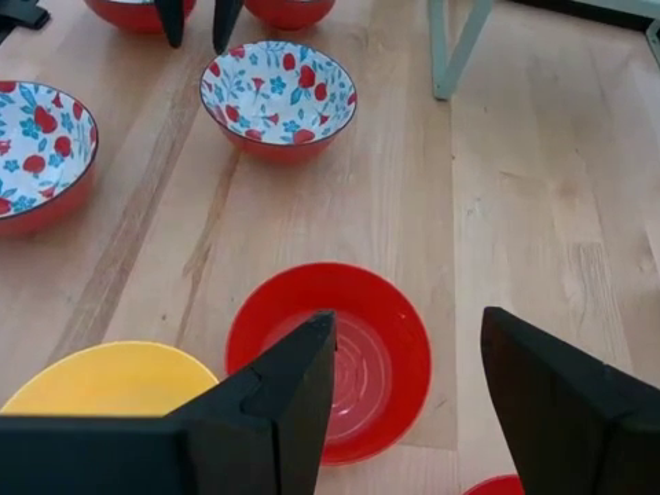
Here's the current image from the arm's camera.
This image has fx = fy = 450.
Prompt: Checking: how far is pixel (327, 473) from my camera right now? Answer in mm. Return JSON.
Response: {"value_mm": 263}

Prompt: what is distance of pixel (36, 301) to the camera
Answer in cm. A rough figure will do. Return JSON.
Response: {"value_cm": 30}

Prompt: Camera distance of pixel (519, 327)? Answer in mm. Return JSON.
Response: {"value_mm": 88}

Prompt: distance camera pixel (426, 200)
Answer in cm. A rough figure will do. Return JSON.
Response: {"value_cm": 38}

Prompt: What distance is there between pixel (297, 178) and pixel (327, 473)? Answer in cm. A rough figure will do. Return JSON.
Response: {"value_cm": 22}

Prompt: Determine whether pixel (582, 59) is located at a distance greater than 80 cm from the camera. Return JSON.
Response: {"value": false}

